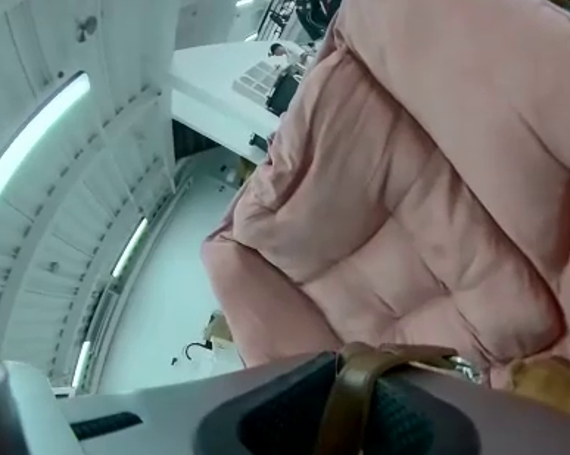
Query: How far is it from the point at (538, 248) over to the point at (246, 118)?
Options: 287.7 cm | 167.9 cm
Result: 287.7 cm
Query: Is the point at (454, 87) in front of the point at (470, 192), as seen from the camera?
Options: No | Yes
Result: Yes
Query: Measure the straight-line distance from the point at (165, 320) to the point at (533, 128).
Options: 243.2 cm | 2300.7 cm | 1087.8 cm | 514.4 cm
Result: 514.4 cm
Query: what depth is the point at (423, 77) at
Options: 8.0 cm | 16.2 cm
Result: 16.2 cm
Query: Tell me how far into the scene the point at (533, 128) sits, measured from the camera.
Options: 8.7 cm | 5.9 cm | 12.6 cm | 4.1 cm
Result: 8.7 cm
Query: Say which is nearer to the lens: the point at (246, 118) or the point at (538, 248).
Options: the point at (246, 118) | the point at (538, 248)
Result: the point at (538, 248)
